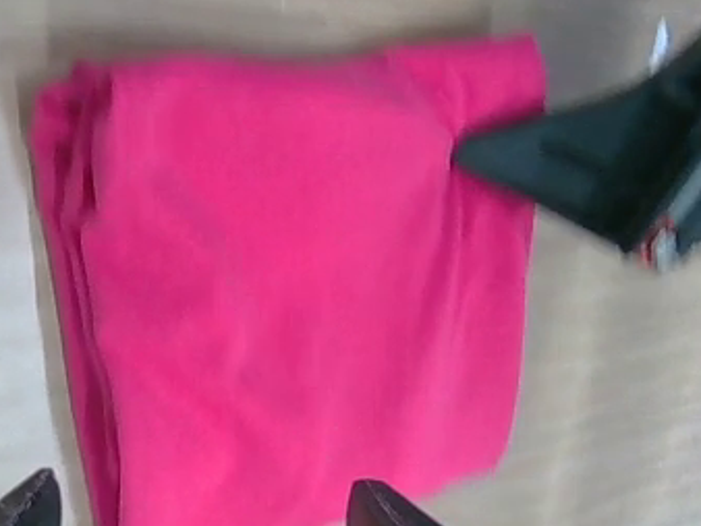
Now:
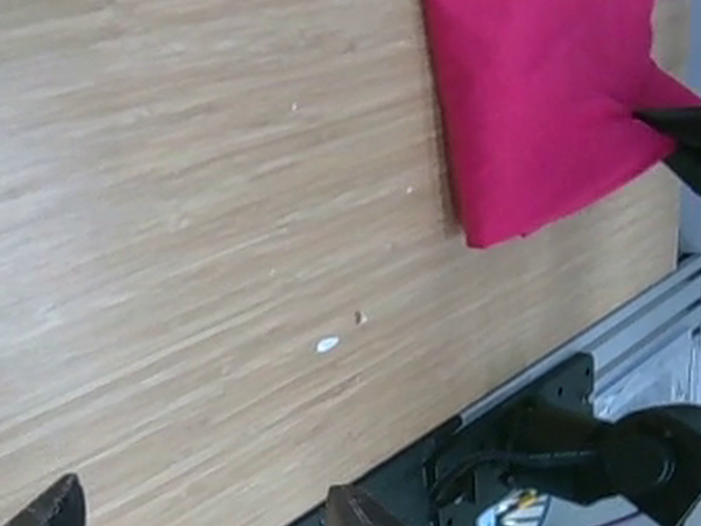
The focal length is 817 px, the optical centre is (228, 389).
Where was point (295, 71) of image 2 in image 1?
out of view
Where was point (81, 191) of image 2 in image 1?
out of view
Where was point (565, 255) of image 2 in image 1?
out of view
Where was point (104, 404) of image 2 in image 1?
out of view
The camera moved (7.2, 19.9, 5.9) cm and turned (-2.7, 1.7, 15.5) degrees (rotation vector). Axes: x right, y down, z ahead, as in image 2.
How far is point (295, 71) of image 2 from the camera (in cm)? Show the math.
In image 1: out of view, so can't triangulate
Depth by eye ≈ 40.2 cm
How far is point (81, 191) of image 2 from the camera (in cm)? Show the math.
In image 1: out of view, so can't triangulate
Depth by eye ≈ 34.4 cm
